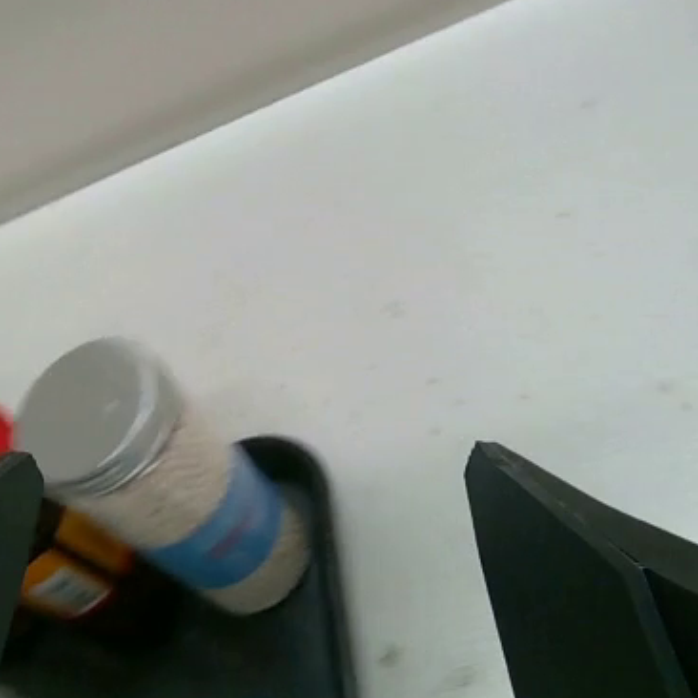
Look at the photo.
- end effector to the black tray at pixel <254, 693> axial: 2.2 cm
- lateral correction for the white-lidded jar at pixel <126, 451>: 4.3 cm left
